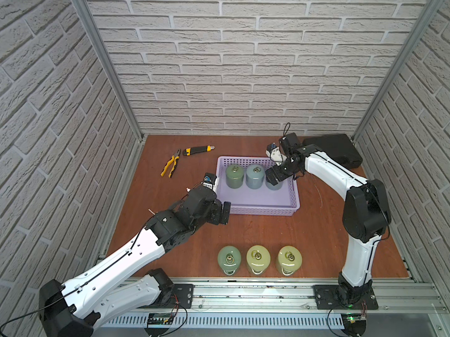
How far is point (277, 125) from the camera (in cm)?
121.6
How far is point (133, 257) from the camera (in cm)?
45.8
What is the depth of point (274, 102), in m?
1.114
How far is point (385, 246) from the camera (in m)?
0.870
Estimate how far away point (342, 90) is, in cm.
105.7
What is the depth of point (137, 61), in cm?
94.3
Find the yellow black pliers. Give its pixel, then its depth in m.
(173, 161), 1.099 m
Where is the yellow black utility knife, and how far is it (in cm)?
(187, 152), 113.9 cm
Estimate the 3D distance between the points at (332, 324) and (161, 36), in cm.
116.2
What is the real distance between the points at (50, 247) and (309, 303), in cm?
82.2
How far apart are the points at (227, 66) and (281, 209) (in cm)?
63.1
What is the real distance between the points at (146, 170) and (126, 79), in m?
0.422
